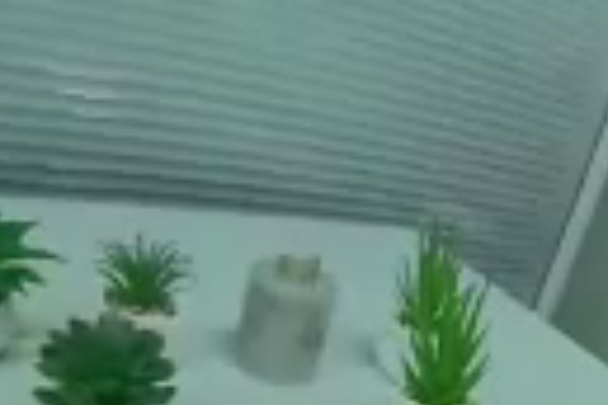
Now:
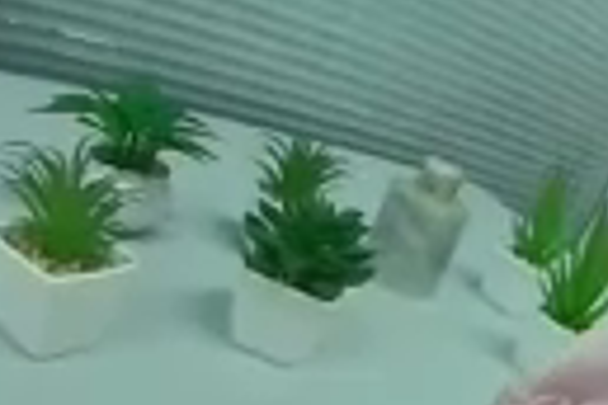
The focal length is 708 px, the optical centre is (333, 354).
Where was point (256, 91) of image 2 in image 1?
[183, 169]
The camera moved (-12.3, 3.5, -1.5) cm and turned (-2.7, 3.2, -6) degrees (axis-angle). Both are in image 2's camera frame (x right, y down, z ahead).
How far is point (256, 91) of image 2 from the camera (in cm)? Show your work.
In image 1: (183, 169)
Lens distortion: too large to triangulate
Depth ≈ 87.7 cm
